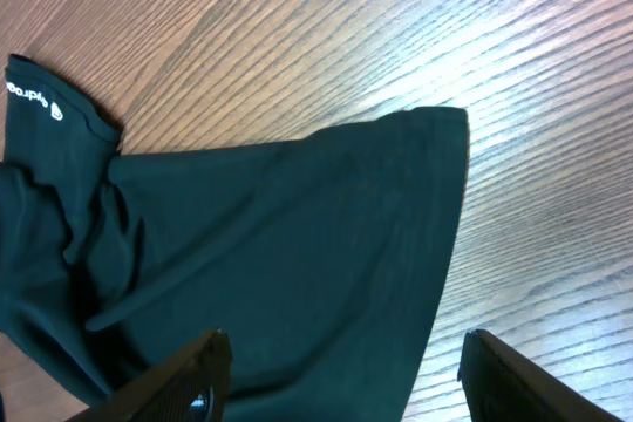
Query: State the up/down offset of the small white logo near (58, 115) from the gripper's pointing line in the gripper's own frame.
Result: 0.2 cm up.
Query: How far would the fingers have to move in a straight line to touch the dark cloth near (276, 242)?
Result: 22.4 cm.
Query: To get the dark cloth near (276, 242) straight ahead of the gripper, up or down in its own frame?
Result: Down.
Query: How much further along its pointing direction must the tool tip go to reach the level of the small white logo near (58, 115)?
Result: 29.9 cm.
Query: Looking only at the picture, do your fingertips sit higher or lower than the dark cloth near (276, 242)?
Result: Lower.
